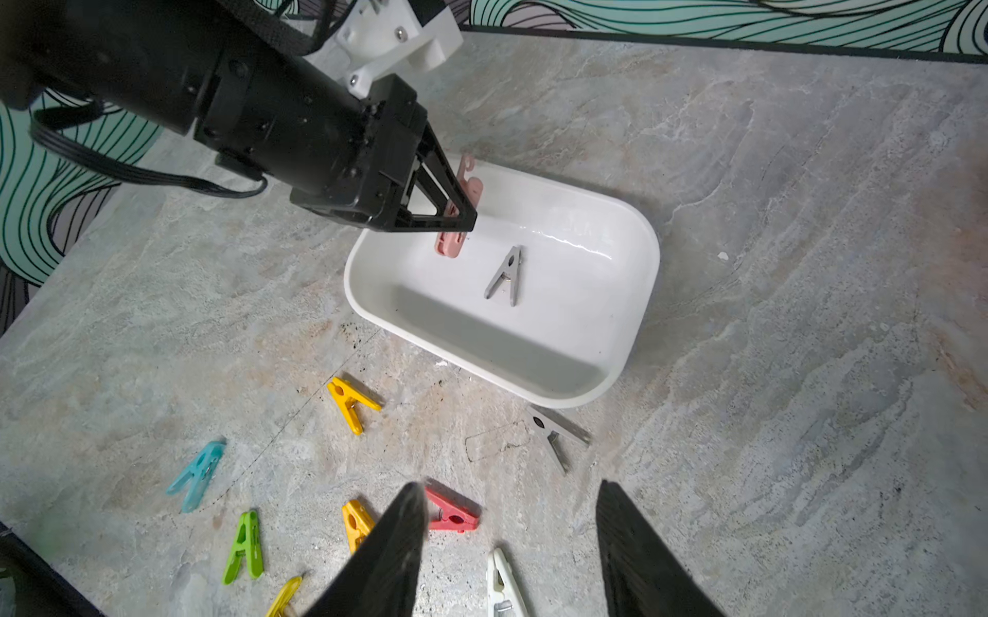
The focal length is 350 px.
Tell me whether the lime-green clothespin at (248, 528) sits left of the fingers. Return JSON. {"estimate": true}
side-to-side offset of the white clothespin at (502, 596) from fingertips
[cm] Return JSON. Count right as positive. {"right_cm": -0.1}
Which way is the grey clothespin at (547, 422) from the fingertips, left or right, and how far (cm)? Return JSON. Use signs: + is right. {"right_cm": 3.5}
How far in the gripper's pointing direction does the grey clothespin at (547, 422) lie beyond the fingertips (cm)? Return JSON. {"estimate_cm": 15.2}
I'm aiming for the orange-yellow clothespin at (345, 395): left or right from here? Return JSON. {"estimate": "left"}
